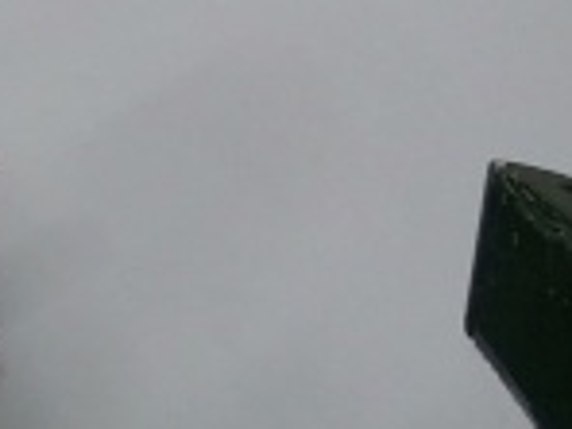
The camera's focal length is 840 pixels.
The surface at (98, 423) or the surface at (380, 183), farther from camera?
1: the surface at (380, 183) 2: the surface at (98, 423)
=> 1
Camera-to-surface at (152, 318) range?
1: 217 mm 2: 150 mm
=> 1
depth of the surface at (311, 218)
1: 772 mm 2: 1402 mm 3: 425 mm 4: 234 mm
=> 4
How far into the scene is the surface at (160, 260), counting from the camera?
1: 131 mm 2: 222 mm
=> 2
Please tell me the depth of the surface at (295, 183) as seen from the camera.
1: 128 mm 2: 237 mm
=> 2
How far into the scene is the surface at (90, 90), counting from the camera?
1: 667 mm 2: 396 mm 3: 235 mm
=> 3
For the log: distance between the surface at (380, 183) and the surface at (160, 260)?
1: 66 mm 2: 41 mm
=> 1
